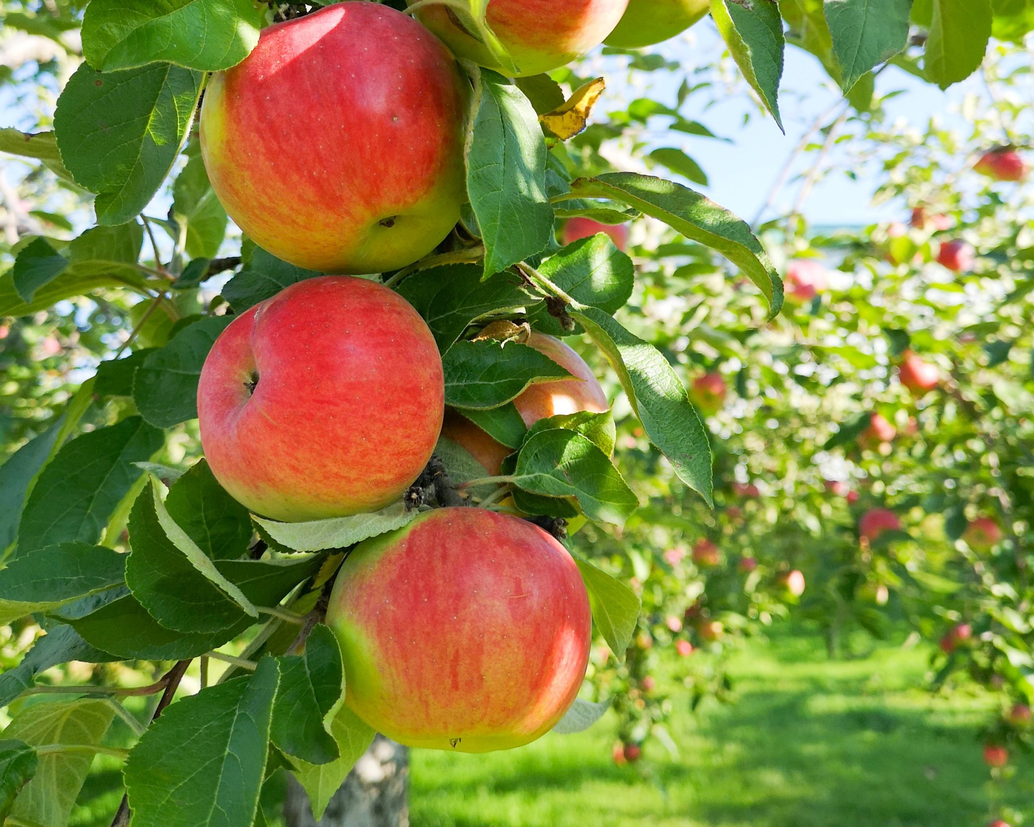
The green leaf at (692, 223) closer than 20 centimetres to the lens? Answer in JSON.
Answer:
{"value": false}
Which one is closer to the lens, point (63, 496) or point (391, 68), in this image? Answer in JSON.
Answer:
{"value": "point (391, 68)"}
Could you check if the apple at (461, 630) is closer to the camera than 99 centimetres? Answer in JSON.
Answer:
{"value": true}
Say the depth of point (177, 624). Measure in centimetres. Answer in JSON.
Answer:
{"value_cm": 40.3}
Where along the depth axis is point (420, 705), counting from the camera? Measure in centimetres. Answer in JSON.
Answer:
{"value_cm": 40.1}
